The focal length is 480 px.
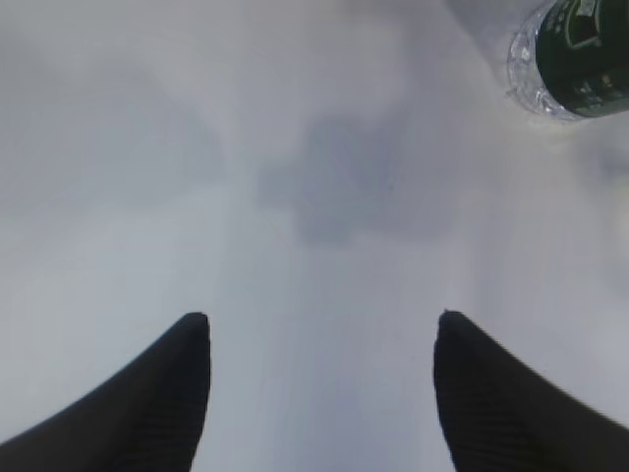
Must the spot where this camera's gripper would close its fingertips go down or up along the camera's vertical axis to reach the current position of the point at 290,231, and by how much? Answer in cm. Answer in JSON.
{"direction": "up", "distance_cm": 2.6}

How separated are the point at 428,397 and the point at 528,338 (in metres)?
0.06

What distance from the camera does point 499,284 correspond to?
10.23 inches

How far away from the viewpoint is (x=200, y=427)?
111mm

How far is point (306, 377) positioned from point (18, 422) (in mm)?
131

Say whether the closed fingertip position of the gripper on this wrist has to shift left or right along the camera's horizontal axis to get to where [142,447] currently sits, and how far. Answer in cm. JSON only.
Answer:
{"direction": "left", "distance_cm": 2.9}

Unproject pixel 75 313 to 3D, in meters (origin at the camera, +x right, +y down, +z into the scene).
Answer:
(-0.108, 0.042, 0.220)

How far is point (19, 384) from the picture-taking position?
218mm

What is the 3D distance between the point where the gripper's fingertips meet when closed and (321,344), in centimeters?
12.6

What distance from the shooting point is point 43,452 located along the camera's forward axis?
6.4cm

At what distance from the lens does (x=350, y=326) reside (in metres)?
0.24

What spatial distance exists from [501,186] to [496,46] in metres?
0.07

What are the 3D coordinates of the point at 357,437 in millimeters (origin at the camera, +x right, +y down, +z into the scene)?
(22, 111, 249)

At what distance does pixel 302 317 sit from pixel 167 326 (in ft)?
0.21

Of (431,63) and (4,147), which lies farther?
(431,63)

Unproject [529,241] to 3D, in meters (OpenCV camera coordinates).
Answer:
(0.115, 0.011, 0.262)

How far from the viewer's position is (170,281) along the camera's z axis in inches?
8.95

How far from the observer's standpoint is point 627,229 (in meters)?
0.27

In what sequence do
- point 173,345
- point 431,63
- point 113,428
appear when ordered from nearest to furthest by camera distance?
point 113,428 → point 173,345 → point 431,63

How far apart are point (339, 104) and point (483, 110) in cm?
7.6

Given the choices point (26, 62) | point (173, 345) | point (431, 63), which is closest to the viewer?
point (173, 345)

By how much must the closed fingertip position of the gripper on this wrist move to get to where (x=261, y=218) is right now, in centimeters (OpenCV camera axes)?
(-2.8, -3.3, 11.3)

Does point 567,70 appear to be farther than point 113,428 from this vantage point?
Yes

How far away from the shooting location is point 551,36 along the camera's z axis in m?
0.21

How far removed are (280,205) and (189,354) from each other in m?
0.14

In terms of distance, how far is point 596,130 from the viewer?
0.27 m
